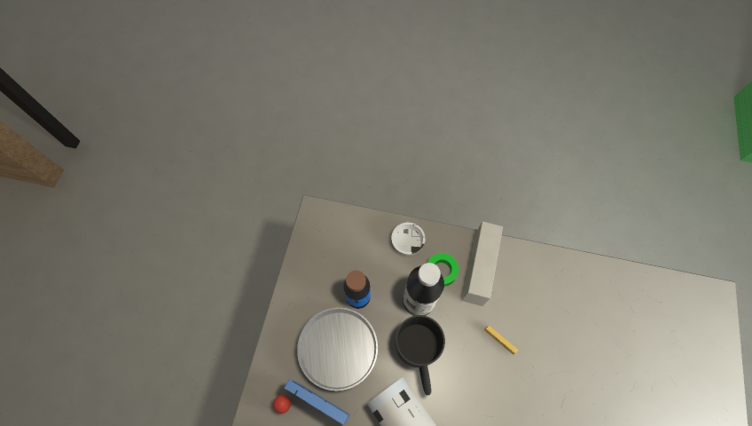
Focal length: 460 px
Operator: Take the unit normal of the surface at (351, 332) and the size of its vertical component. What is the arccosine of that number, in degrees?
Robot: 0 deg
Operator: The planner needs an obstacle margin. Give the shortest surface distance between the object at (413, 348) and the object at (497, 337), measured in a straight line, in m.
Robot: 0.08 meters
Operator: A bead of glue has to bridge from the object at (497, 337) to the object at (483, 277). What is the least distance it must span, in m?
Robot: 0.03 meters
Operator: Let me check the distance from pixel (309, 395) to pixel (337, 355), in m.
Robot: 0.09 meters
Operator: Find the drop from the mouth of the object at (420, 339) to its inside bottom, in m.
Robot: 0.06 meters
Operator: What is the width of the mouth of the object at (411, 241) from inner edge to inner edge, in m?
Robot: 0.05 meters
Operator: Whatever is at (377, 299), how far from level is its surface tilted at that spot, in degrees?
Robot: 0 deg
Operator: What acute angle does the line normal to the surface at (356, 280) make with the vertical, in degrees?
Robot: 0 deg
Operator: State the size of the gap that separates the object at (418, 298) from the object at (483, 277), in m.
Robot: 0.05 meters
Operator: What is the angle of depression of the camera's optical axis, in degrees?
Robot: 67 deg
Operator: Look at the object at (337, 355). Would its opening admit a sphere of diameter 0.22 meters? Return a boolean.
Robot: false
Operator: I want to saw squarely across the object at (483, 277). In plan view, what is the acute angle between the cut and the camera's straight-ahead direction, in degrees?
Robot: 75 deg
